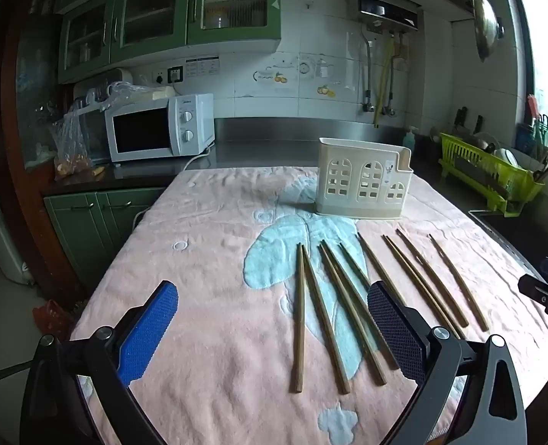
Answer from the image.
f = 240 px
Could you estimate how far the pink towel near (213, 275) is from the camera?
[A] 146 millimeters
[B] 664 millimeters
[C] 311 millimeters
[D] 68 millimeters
C

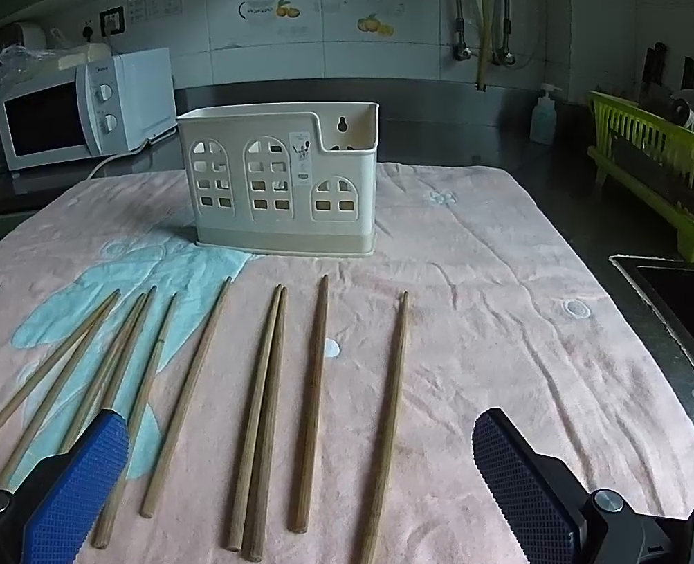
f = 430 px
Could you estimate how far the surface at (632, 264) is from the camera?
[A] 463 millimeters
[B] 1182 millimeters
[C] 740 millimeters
A

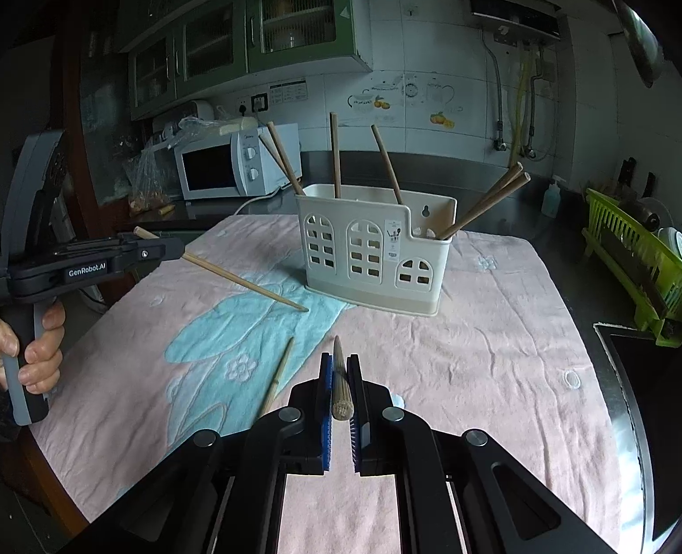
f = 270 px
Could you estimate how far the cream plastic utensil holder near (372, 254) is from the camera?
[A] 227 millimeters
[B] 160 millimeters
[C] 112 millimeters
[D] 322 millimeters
D

